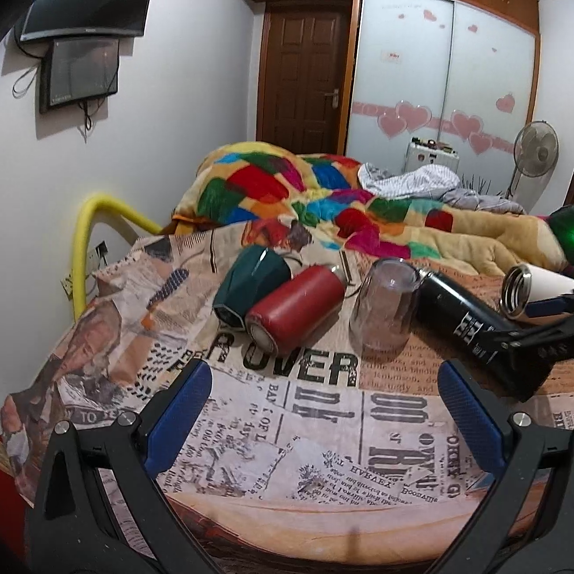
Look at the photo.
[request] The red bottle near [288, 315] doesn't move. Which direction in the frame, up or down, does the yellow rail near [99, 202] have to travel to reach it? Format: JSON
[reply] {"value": "down"}
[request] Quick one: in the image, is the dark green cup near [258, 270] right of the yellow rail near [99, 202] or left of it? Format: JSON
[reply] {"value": "right"}
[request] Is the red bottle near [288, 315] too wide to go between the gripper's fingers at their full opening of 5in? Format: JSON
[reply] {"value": false}
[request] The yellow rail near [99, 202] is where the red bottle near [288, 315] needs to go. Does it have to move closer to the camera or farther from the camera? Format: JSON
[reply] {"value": "farther"}
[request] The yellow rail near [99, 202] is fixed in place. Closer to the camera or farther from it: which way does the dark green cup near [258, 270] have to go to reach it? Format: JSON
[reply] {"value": "farther"}
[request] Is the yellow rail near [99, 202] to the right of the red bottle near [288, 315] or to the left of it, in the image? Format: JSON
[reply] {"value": "left"}
